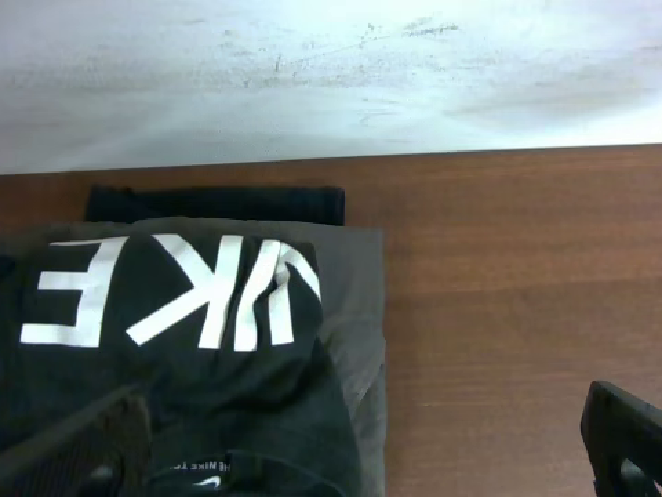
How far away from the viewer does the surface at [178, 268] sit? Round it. I'd estimate 30 cm.
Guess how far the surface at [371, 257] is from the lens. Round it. About 37 cm.
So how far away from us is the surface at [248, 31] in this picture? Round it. About 31 cm.
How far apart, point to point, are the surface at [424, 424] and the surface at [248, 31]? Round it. Approximately 34 cm.
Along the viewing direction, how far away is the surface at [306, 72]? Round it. I'd estimate 35 cm.
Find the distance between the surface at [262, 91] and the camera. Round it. The surface at [262, 91] sits about 37 cm away.
